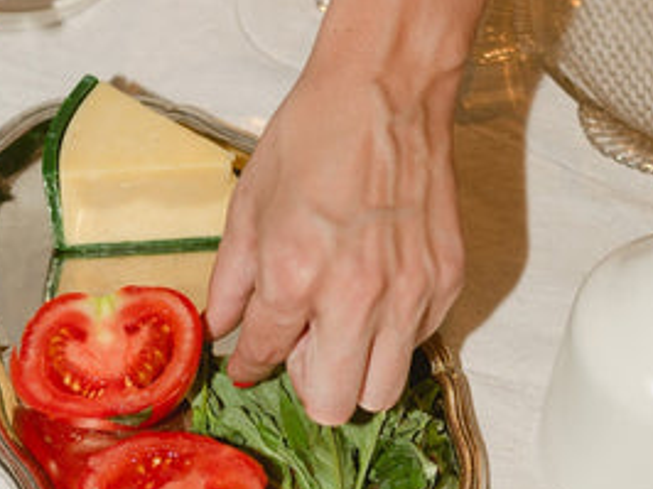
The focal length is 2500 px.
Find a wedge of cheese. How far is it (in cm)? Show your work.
Pixel: (131, 175)
Endpoints: (47, 143), (227, 210)
Size in pixels = √((227 − 47)² + (210 − 143)²) = 192 px
Real size ≈ 7.3 cm
Distance from the camera = focal length × real size / size in pixels = 2500 × 7.3 / 192 = 95.1 cm
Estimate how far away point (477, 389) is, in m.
0.939
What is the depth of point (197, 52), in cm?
104.2
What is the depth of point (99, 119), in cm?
97.5
